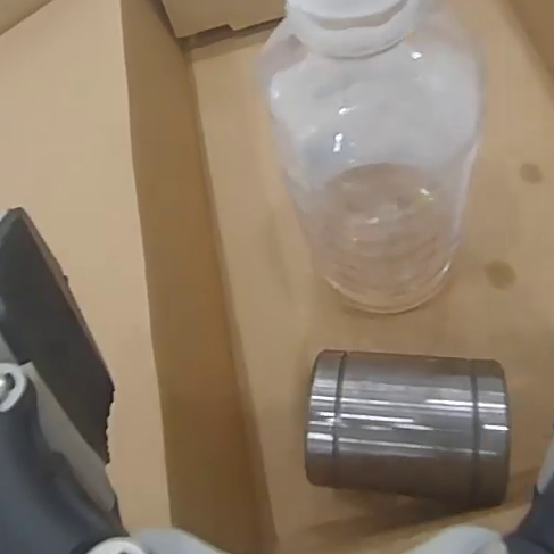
What is the longest measurement of the short metal cylinder at (405, 430)?
A. 3.4 cm B. 6.9 cm
B
How wide is the short metal cylinder at (405, 430), so I know how far to open the claw?
A. 9.3 cm B. 4.9 cm
B
How much distance separates the camera from the short metal cylinder at (405, 430)?
A. 18.6 cm B. 62.5 cm C. 10.1 cm D. 34.1 cm
A
